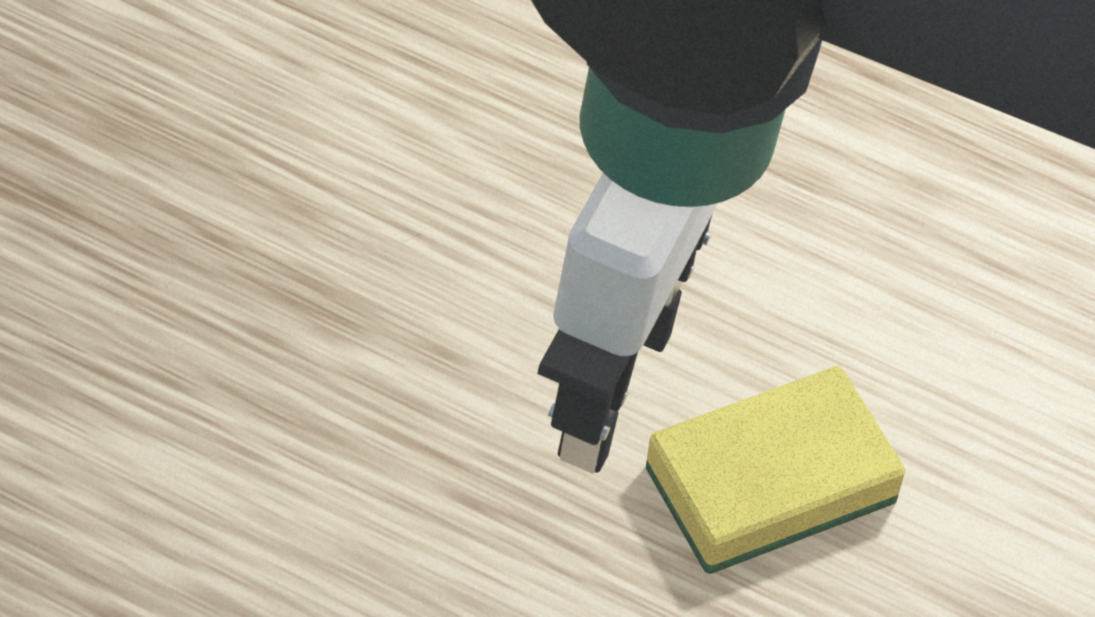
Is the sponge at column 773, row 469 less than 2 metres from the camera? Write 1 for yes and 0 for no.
1
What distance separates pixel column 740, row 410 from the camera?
about 1.31 metres
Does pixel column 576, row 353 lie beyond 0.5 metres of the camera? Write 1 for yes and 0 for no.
1
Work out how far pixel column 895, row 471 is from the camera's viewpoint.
about 1.30 metres
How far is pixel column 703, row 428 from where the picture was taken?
about 1.30 metres
